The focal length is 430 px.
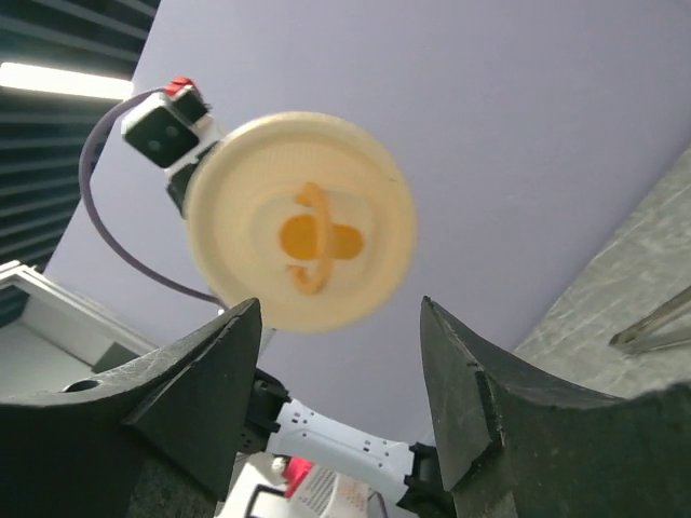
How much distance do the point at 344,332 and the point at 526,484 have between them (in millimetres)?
816

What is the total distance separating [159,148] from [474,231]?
0.59m

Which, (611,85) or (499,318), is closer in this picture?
(611,85)

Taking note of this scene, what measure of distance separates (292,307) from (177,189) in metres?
0.14

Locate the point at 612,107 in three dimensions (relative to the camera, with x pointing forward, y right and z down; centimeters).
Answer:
(69.2, 42.6, -24.5)

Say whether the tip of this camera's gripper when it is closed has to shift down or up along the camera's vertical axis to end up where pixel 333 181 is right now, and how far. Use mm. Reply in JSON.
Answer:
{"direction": "up", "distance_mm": 54}

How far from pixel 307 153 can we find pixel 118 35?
9.170ft

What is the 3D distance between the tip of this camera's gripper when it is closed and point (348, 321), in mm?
85

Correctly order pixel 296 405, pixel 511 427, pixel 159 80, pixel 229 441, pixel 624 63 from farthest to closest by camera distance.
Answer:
pixel 159 80 > pixel 624 63 > pixel 296 405 > pixel 229 441 > pixel 511 427

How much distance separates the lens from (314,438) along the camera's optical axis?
0.56m

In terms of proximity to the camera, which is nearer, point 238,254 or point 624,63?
point 238,254

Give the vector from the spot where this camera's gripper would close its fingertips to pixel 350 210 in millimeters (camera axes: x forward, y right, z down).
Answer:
(60, 4, -41)

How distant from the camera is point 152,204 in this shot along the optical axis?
0.81 meters

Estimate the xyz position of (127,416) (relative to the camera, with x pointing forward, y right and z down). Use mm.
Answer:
(63, -34, 24)

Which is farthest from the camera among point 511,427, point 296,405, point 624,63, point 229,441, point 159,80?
point 159,80

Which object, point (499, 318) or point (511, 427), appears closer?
point (511, 427)

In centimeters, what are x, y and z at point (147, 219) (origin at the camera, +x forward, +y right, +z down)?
(81.9, -40.0, -7.2)

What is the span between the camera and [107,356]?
98.4cm

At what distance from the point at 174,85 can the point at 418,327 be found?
0.64 metres

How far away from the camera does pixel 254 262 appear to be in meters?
0.22

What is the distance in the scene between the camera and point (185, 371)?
8.5 cm

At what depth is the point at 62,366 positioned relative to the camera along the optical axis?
3.13 meters

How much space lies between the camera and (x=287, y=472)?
5.183 ft

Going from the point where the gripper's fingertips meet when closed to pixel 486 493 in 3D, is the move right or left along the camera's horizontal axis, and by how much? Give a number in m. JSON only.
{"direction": "right", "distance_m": 0.029}

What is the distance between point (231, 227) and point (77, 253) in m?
0.82

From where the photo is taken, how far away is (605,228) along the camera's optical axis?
74.5 centimetres

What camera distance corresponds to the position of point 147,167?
2.590 ft
